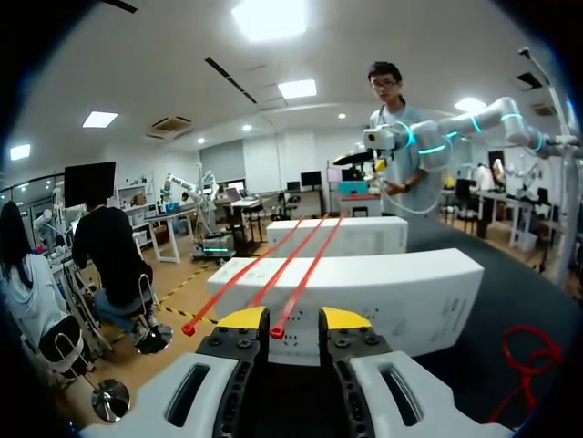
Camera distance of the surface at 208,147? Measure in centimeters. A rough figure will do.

About 527 cm from the camera.

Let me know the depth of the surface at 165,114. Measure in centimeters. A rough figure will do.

The camera is 248 cm from the surface at 165,114.

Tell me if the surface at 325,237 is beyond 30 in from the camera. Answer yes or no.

no

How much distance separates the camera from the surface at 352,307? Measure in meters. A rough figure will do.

Somewhere near 0.15 m.

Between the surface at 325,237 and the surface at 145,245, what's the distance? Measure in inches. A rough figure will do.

Looks like 187 in.

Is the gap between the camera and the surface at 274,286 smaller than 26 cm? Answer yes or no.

yes

